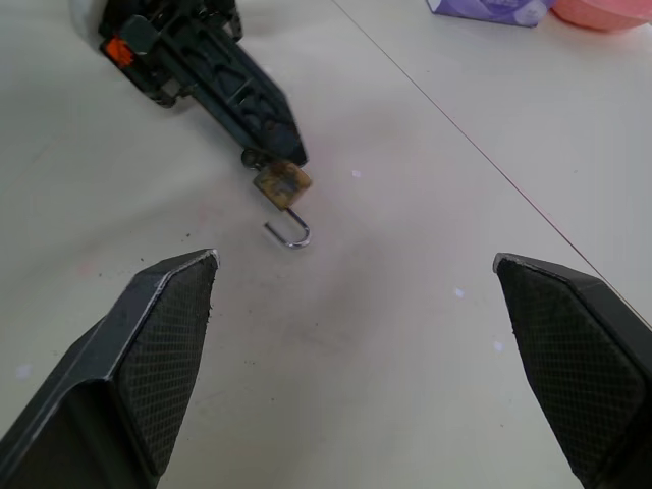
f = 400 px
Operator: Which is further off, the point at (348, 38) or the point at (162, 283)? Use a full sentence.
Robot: Between the point at (162, 283) and the point at (348, 38), the one that lies farther from the camera is the point at (348, 38).
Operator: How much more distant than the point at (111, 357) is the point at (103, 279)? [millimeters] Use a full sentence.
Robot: The point at (103, 279) is more remote from the camera than the point at (111, 357) by 115mm.
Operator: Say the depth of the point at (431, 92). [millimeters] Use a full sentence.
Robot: The distance from the camera to the point at (431, 92) is 315mm.
